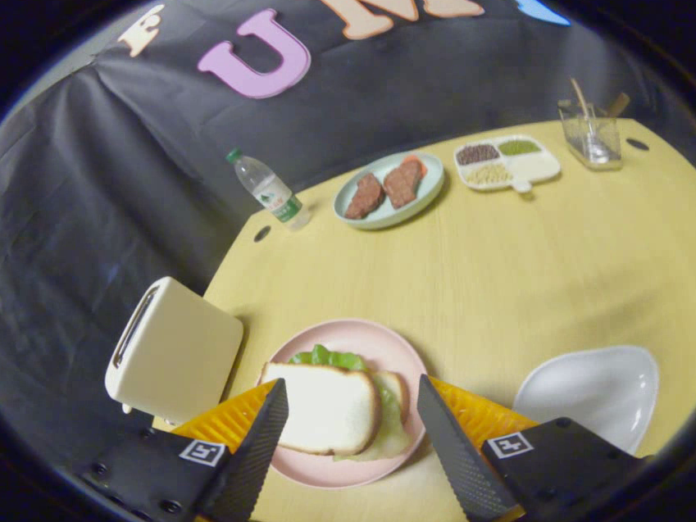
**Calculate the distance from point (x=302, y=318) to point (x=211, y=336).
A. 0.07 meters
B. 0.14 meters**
B

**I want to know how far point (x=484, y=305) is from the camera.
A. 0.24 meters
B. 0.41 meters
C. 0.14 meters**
A

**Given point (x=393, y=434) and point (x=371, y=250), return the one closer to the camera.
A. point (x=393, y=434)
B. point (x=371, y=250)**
A

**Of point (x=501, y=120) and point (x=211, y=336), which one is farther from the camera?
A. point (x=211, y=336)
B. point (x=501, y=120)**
B

